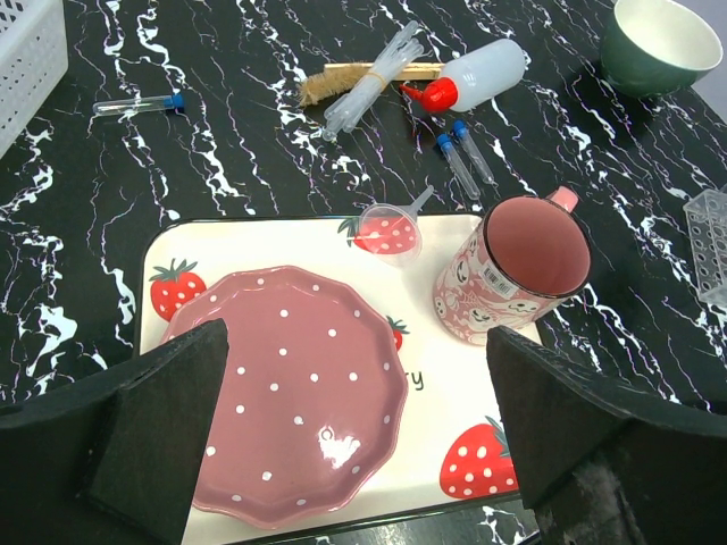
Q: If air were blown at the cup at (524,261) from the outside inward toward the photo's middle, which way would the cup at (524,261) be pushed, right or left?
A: Left
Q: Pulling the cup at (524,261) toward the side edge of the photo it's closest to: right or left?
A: Right
